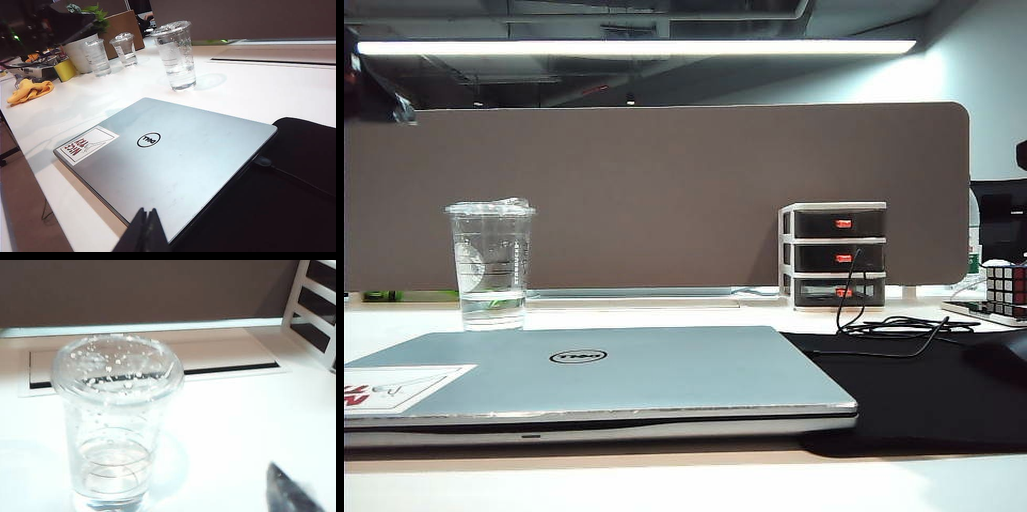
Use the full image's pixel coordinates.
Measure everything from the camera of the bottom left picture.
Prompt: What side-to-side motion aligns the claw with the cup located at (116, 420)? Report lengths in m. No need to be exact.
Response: left 0.02

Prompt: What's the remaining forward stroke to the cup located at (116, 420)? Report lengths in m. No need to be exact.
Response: 0.12

